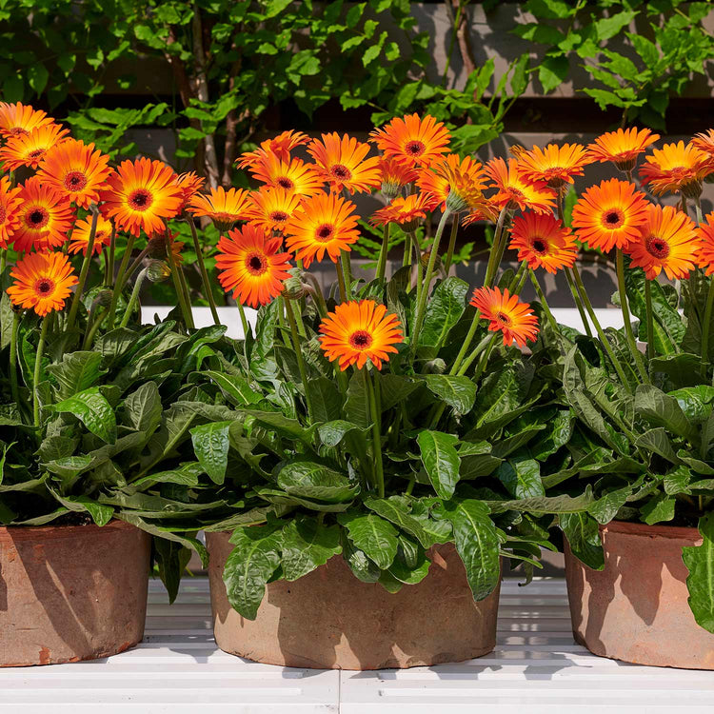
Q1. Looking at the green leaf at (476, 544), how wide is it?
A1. Approx. 0.05 meters

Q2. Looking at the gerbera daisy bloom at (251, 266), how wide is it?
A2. Approx. 0.08 meters

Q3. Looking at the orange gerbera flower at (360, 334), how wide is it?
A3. Approx. 0.08 meters

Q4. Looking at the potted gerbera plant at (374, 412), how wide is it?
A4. Approx. 0.43 meters

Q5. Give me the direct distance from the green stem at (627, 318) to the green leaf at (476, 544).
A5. Approx. 0.32 meters

